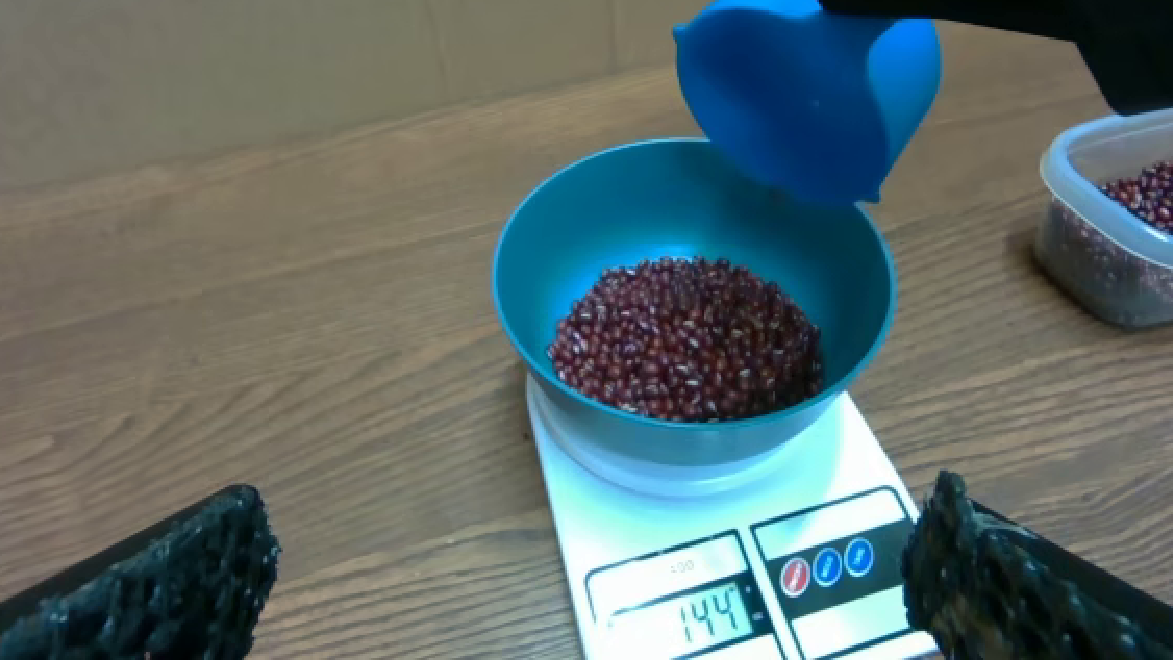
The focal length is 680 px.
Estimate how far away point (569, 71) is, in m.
0.591
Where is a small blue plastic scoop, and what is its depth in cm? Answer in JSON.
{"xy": [801, 80], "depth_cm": 22.1}
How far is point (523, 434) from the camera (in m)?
0.352
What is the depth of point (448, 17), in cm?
53.5
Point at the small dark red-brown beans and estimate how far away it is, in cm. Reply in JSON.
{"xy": [688, 336], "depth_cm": 31.5}
